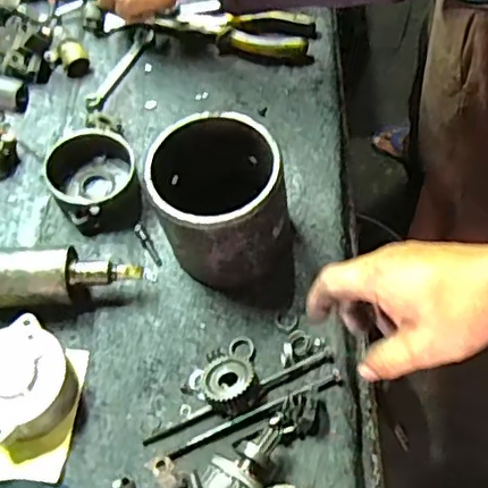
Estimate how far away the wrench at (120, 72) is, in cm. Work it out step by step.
Edge pixels: (150, 29), (89, 112)
True size across the line of sight ~ 11.4 cm
Size in the image = sqrt((150 - 89)**2 + (112 - 29)**2) = 103 px
Focal length ~ 650 px
Distance = focal length * true size / size in the image = 650 * 11.4 / 103 = 71.9 cm
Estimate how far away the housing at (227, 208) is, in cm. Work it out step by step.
Edge pixels: (236, 112), (236, 299)
True size across the line of sight ~ 16.4 cm
Size in the image = 299 - 112 = 187 px
Distance = focal length * true size / size in the image = 650 * 16.4 / 187 = 57.0 cm
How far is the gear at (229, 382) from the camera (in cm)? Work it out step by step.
Edge pixels: (229, 355), (229, 416)
True size across the line of sight ~ 4.9 cm
Size in the image = 416 - 355 = 61 px
Distance = focal length * true size / size in the image = 650 * 4.9 / 61 = 52.2 cm
